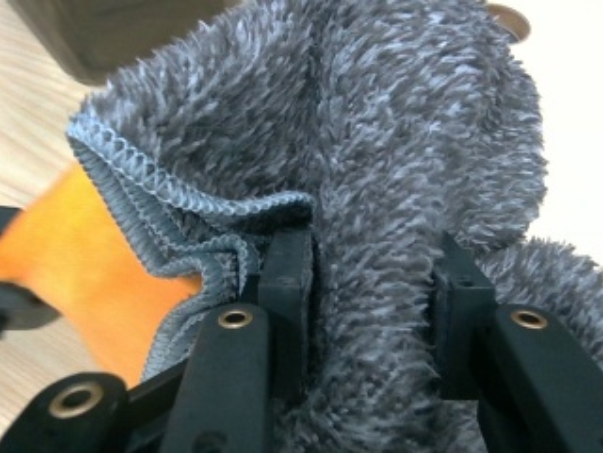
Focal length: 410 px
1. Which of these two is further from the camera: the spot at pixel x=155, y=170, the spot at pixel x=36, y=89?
The spot at pixel x=36, y=89.
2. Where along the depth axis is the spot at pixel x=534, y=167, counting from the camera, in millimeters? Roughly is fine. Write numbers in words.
One hundred five millimetres.
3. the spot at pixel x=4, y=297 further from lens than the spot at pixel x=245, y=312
Yes.
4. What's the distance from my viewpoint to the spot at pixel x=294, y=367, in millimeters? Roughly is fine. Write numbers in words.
Seventy-four millimetres.
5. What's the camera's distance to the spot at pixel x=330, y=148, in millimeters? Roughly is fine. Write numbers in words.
Eighty-six millimetres.
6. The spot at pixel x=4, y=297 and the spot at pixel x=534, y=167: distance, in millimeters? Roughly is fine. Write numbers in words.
One hundred fifty-two millimetres.
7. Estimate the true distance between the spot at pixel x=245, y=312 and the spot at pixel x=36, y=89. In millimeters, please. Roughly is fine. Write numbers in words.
Two hundred eighty-nine millimetres.
